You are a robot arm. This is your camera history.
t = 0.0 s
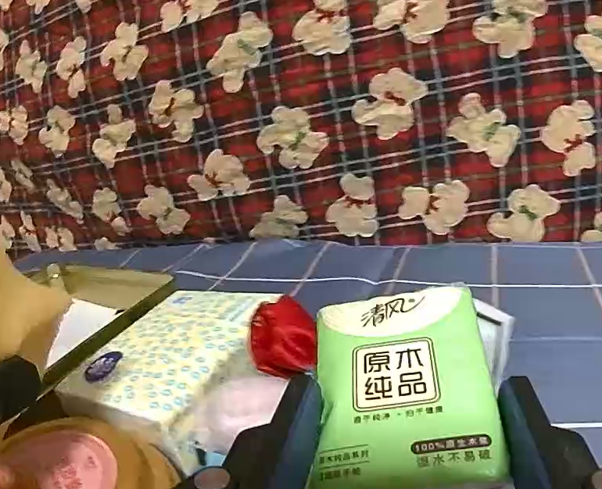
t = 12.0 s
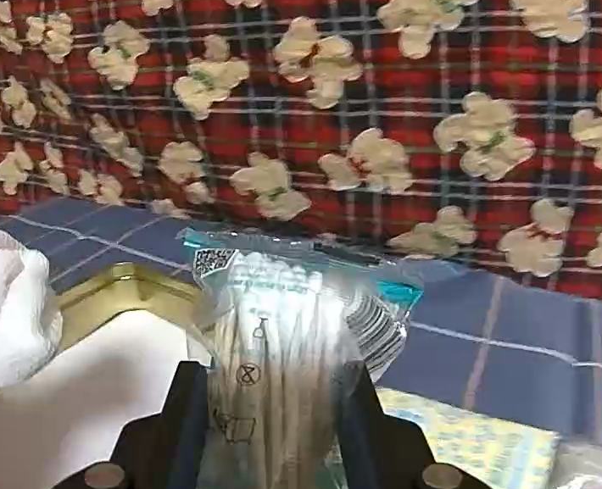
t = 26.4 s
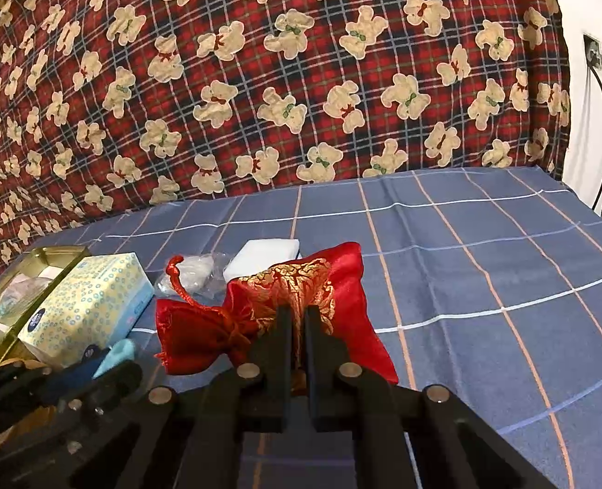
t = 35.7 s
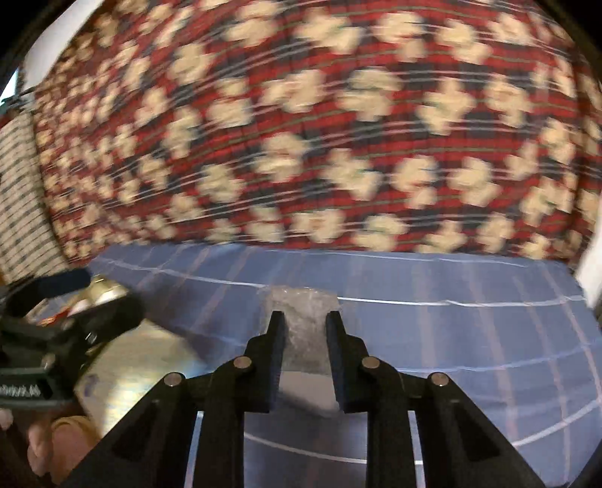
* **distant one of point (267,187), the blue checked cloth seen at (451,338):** point (267,187)
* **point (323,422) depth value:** 15.8 cm
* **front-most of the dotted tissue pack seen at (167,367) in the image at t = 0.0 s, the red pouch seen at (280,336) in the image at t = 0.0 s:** the red pouch
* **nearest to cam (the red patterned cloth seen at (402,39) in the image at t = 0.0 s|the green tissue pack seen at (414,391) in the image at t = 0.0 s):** the green tissue pack
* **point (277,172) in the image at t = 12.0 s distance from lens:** 47.0 cm
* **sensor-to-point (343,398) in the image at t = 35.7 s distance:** 6.6 cm
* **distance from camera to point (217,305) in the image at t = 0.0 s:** 29.9 cm
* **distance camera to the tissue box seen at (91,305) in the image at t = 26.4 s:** 17.8 cm
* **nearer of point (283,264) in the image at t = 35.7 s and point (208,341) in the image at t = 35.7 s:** point (208,341) in the image at t = 35.7 s
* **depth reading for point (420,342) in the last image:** 21.0 cm
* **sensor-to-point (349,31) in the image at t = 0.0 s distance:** 44.4 cm
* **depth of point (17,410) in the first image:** 14.1 cm
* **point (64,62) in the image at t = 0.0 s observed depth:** 55.5 cm
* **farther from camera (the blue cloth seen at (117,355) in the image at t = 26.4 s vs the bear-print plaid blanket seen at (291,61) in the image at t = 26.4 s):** the bear-print plaid blanket
